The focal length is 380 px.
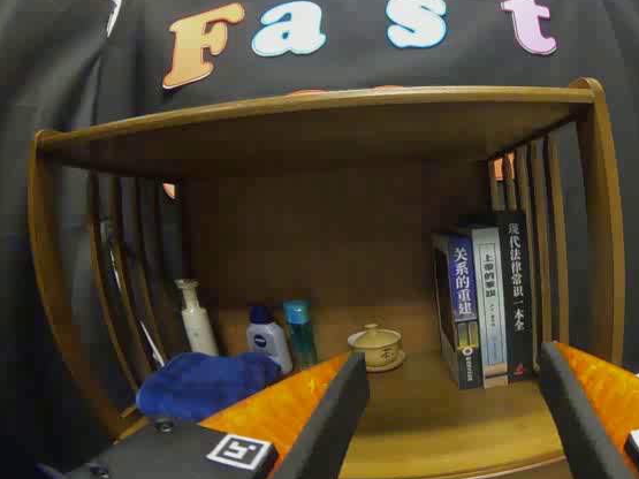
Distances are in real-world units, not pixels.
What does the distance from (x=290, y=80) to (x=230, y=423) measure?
1.195m

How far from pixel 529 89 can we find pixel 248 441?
1.041ft

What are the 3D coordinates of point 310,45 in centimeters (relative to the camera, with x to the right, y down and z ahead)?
(-7.9, -71.7, 110.3)

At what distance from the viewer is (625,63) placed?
932mm

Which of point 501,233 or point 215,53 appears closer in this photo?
point 501,233

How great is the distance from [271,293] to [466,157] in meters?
0.418

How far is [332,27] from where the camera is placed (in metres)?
1.094

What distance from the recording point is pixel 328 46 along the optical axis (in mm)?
1097

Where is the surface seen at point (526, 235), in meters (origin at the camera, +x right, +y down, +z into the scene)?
(0.252, -0.002, 0.413)

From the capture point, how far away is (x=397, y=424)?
405mm

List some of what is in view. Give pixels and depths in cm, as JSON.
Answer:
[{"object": "small tan lidded cup", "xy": [377, 344], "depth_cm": 54.4}, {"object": "table", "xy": [441, 428], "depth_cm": 37.5}, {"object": "crumpled blue cloth", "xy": [203, 384], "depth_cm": 45.8}, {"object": "wooden cabinet", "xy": [611, 233], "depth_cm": 23.1}, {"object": "teal bottle", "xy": [301, 333], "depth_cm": 57.1}, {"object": "pale slim vase", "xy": [197, 319], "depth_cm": 58.7}]

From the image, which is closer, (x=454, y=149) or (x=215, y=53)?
(x=454, y=149)

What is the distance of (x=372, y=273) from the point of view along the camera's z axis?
2.052 feet

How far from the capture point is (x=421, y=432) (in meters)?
0.377

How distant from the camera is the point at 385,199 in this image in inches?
24.10

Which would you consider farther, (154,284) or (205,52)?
(205,52)

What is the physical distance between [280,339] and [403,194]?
33.7cm

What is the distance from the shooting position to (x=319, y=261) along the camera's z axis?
0.636 meters
